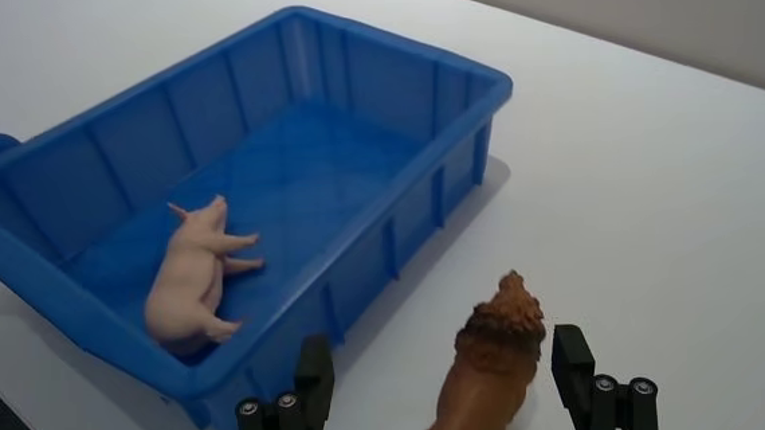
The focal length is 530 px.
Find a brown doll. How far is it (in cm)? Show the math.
Location: (485, 389)
Opposite edges: (456, 360), (527, 388)
Size in pixels = √((527 − 456)² + (388 − 360)²) = 76 px
Real size ≈ 2.9 cm
Depth = focal length × real size ÷ size in pixels = 530 × 2.9 ÷ 76 = 20.2 cm
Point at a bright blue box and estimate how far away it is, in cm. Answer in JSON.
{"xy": [338, 131], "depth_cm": 38.0}
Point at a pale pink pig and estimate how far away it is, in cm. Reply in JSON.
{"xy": [183, 301], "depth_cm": 24.0}
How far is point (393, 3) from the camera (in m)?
0.542
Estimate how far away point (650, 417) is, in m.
0.142
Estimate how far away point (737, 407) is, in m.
0.244
